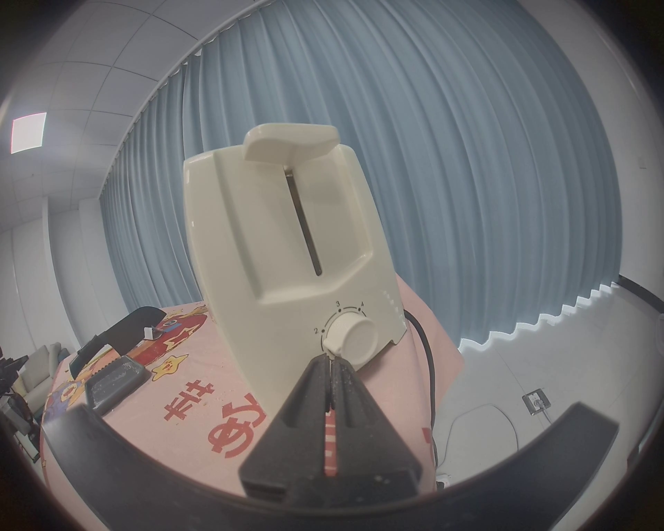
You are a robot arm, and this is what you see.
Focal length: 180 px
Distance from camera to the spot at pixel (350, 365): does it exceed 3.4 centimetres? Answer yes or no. yes
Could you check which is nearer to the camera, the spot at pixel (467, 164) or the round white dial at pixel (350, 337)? the round white dial at pixel (350, 337)
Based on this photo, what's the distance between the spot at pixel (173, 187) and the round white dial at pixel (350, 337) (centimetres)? ~168.6 centimetres
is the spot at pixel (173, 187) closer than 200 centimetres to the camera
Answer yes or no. yes
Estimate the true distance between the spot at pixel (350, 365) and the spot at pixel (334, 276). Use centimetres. ~5.0 centimetres
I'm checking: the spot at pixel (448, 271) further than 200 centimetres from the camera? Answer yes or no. no
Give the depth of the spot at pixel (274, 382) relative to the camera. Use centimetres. ~8.5 centimetres
